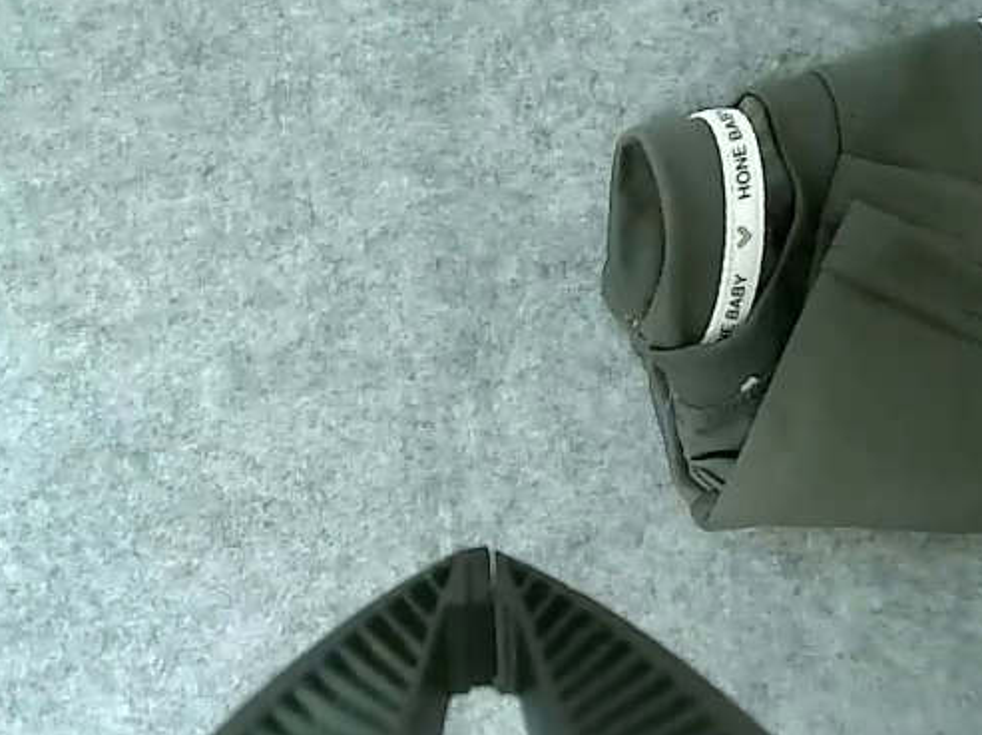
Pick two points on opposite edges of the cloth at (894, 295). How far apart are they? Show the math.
Real span ~ 12.6 cm
Opposite edges: (894, 42), (894, 526)
Span in pixels = 526 - 42 = 484 px
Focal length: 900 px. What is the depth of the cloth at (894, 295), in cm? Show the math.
Depth = focal length * real span / span in pixels = 900 * 12.6 / 484 = 23.4 cm
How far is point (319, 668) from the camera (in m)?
0.103
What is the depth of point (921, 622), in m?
0.244
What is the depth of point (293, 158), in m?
0.267
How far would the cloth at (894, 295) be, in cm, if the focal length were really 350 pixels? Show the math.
Depth = focal length * real span / span in pixels = 350 * 12.6 / 484 = 9.1 cm
